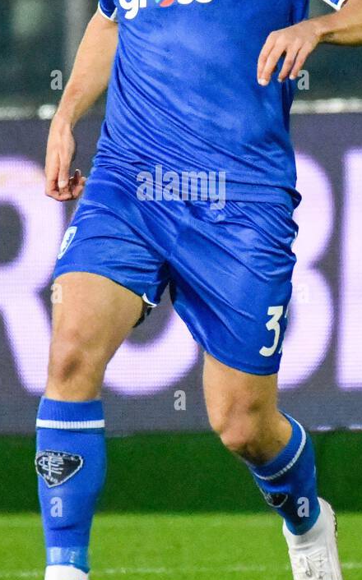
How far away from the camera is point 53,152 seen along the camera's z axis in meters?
4.96

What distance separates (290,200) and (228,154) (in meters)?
0.23

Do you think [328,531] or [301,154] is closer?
[328,531]

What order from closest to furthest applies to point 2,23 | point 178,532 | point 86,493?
point 86,493 < point 178,532 < point 2,23

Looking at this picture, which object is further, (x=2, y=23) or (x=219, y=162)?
(x=2, y=23)

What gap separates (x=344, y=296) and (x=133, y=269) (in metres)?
3.91

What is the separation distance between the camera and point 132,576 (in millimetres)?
6864

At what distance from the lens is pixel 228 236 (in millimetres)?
4885

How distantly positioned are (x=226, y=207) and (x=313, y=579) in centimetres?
96

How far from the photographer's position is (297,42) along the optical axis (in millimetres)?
4408

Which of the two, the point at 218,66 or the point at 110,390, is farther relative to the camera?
the point at 110,390

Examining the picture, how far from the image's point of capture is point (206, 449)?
8.86m

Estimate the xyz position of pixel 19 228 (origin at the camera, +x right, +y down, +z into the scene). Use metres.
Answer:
(-0.67, -0.26, 8.75)

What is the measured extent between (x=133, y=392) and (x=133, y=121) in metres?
3.84

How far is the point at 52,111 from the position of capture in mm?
8911

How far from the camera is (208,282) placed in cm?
488

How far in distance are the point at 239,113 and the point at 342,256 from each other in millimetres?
3753

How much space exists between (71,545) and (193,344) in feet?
13.3

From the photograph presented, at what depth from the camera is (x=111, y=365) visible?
864 centimetres

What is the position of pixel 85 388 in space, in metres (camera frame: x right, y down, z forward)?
(-0.21, 0.22, 4.67)

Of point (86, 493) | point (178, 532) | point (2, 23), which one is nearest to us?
point (86, 493)

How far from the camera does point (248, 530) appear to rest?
8.27 meters

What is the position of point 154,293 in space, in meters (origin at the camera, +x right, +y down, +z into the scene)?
(-0.06, 0.01, 4.83)
